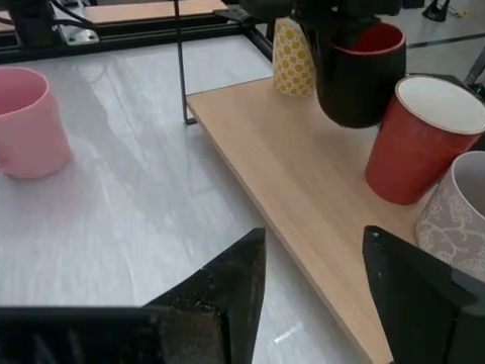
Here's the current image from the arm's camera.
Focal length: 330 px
Q1. The black mug located at (359, 67) doesn't move. Which direction in the frame, up or down, does the grey patterned mug located at (478, 232) have to travel to reach it?
A1. up

Q2. Between the red mug located at (435, 119) and the pink mug located at (7, 104), which object is the farther one from the gripper's fingertips?
A2. the pink mug

Q3. Is the gripper currently left of the grey patterned mug located at (478, 232)? Reply YES or NO.
A3. YES

Q4. Moving forward 28 cm, would the gripper's fingertips go farther than the grey patterned mug located at (478, 232)? Reply YES or NO.
A4. YES

Q5. Which lateral direction should the black mug located at (359, 67) be displaced in so that it is horizontally centred in the frame, the camera remaining stationary?
A5. left

Q6. i'm wondering: would 10 cm forward leave the fingertips short of the black mug located at (359, 67)? Reply YES or NO.
A6. YES

